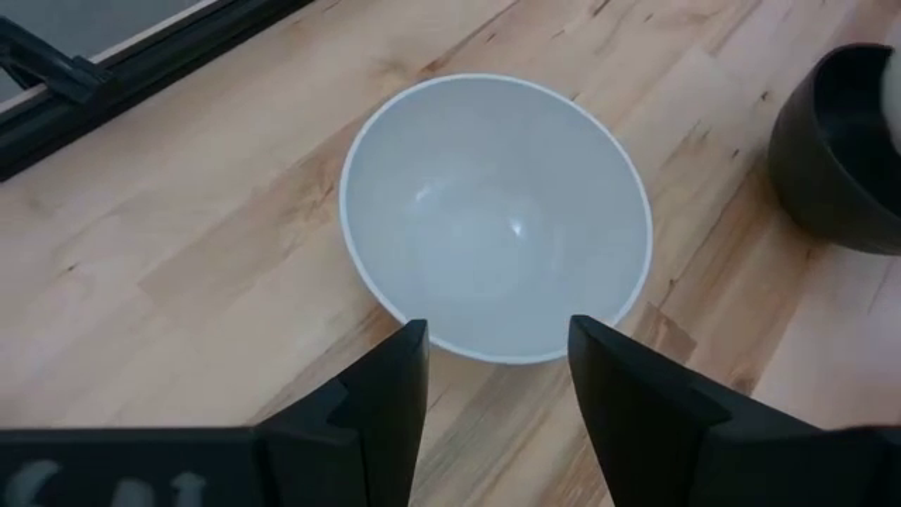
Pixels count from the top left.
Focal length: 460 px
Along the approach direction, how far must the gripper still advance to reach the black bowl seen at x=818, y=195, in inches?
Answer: 7.1 in
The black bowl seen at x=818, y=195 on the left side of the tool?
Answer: no
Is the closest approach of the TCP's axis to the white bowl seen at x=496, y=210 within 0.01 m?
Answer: no
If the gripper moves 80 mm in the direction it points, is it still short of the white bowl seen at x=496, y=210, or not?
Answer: yes
